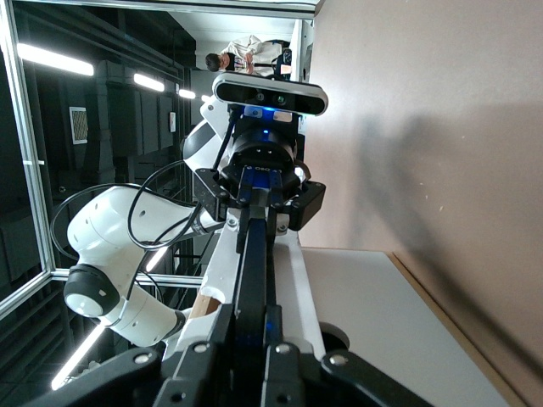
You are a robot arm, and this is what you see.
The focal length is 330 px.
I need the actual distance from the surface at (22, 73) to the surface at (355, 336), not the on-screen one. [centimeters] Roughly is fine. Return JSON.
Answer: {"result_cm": 160}
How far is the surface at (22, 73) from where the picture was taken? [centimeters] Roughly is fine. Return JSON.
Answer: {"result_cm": 128}
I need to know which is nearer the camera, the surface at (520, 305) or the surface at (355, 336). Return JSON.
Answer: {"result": "surface at (520, 305)"}
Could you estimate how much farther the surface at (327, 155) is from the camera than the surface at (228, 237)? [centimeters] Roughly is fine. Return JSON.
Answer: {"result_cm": 60}
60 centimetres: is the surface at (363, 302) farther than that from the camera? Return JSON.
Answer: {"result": false}
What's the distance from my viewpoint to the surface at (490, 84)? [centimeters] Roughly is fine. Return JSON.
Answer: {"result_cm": 23}
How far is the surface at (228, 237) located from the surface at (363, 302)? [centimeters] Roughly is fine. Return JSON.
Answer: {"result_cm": 12}
